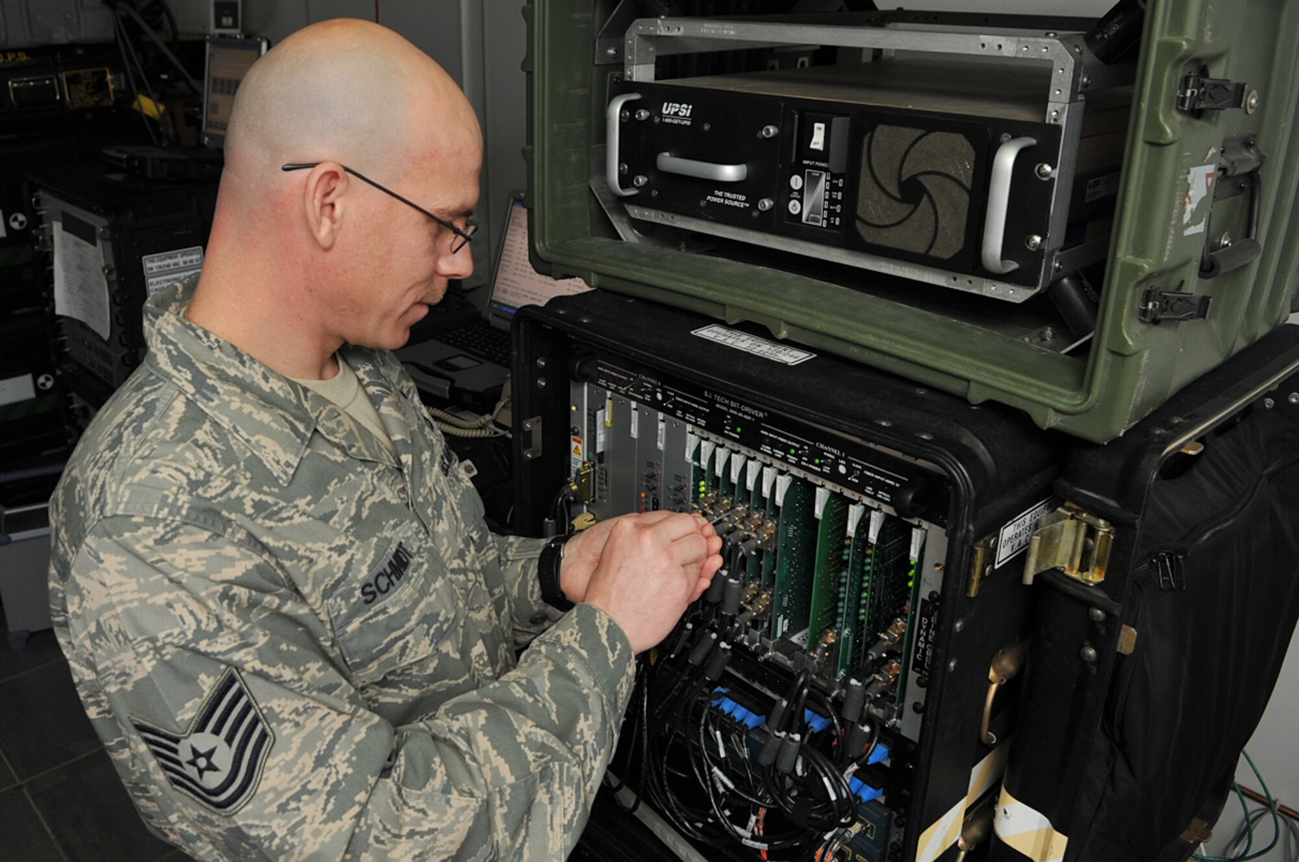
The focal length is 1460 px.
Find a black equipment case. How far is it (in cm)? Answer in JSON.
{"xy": [128, 256], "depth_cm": 233.5}
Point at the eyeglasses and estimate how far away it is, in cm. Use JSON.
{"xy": [388, 191], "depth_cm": 132.8}
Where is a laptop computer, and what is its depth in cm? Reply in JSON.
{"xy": [487, 336], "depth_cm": 239.2}
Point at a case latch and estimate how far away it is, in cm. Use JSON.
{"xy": [1070, 545], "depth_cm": 132.4}
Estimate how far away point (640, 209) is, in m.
1.579
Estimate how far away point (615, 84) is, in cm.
154.4
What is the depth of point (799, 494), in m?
1.482
